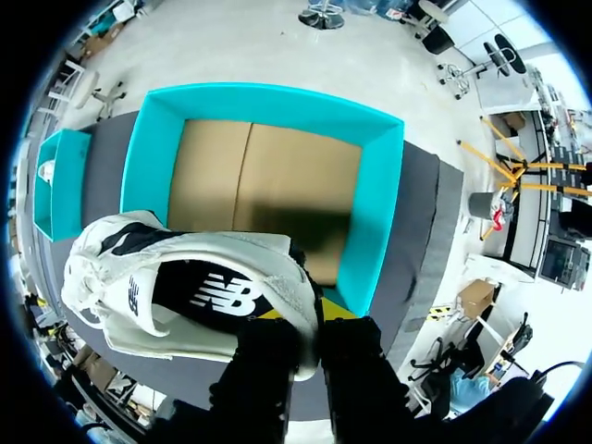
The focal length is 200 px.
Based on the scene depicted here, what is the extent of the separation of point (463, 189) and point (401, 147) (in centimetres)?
160.3

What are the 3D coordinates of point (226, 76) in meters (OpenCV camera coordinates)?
(-0.572, -1.023, 0.923)

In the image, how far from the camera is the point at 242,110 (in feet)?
0.814

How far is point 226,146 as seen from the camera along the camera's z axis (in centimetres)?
30.4

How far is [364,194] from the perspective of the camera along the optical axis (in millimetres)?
305

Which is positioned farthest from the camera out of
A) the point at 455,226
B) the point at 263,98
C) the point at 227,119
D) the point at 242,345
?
the point at 455,226

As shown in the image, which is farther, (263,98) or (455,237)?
(455,237)

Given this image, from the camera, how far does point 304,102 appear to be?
8.15 inches

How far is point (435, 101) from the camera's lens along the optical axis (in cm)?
111.0

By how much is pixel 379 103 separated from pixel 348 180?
3.727ft

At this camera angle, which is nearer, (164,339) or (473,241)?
(164,339)

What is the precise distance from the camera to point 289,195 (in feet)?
1.100

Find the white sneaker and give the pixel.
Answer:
[186,278]

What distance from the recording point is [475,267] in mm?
1392

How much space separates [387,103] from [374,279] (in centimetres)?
133.8

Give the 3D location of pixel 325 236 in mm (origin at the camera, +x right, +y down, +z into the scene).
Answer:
(26, 16, 357)

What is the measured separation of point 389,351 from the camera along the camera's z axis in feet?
1.473

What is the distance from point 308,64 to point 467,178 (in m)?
1.574
